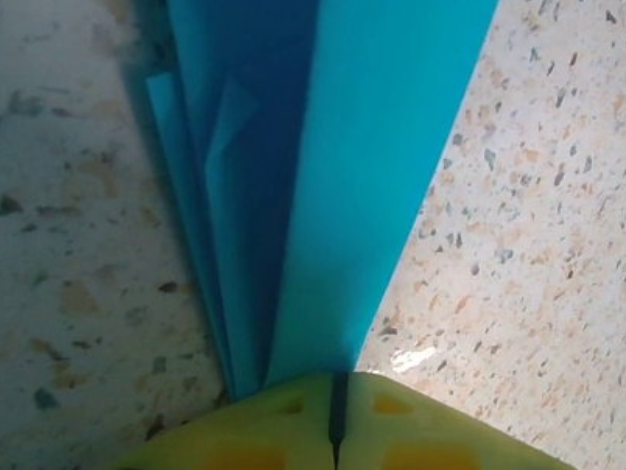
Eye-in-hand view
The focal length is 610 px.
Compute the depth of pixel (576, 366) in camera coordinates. 15.2 cm or so.
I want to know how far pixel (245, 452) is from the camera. Around 7.1 cm.
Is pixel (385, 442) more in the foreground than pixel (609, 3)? Yep
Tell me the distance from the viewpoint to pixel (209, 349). That's 7.9 cm.
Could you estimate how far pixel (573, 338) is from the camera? 14.5 cm.
